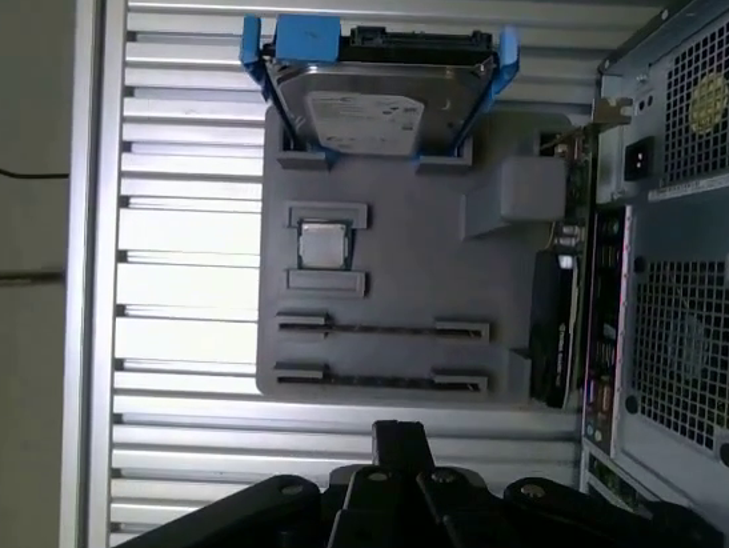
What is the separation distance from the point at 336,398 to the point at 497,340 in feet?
0.394

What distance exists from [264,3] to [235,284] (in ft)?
0.667

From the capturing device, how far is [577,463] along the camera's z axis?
37.6 centimetres

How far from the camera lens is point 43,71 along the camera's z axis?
46.33 inches

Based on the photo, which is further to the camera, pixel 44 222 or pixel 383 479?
pixel 44 222

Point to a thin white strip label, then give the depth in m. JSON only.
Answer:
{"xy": [695, 188], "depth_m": 0.257}

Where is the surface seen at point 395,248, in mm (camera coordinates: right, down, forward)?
(21, -18, 369)

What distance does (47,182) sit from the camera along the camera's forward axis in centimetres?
117.5

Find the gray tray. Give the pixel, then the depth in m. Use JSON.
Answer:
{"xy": [389, 284], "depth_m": 0.368}

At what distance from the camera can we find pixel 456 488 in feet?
0.358

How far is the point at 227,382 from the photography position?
0.377 meters

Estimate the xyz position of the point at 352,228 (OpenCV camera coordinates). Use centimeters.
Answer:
(-0.8, -3.1, 36.3)

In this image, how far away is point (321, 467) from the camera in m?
0.379

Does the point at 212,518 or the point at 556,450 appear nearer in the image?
the point at 212,518

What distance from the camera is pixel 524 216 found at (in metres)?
0.236

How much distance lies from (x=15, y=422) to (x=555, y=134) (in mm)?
1315

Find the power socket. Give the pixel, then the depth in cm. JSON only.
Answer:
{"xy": [639, 159], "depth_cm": 34.0}

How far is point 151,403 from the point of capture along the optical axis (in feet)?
1.239

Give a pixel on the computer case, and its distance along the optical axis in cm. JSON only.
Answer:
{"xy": [683, 284], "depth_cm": 26.5}

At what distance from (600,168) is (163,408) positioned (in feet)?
1.171

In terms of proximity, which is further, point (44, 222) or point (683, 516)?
point (44, 222)

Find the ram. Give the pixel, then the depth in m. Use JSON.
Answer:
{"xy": [381, 331], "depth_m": 0.366}

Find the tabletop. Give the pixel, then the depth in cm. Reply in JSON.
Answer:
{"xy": [187, 150], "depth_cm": 37.7}
